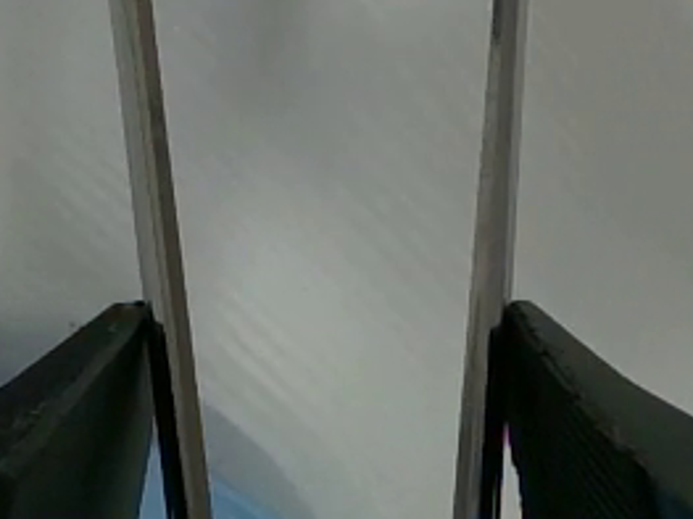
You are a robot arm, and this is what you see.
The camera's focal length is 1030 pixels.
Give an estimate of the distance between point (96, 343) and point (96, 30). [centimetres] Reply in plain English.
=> Point (96, 30) lies at a distance from point (96, 343) of about 13.5 cm.
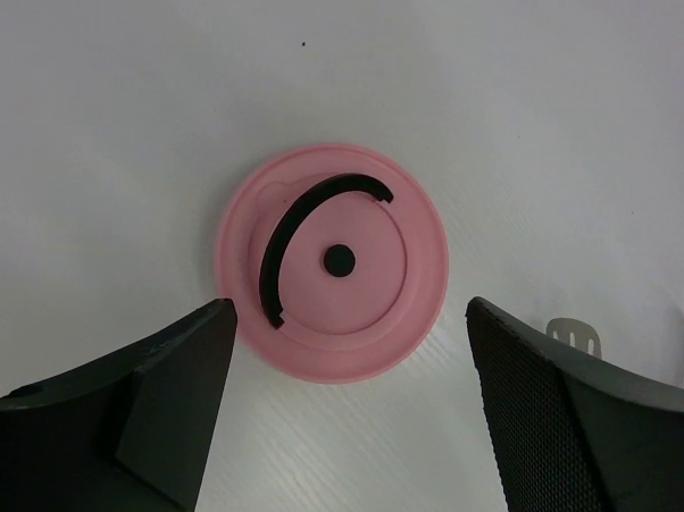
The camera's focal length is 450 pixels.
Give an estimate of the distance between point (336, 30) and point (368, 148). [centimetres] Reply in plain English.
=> Point (368, 148) lies at a distance from point (336, 30) of about 7.1 cm.
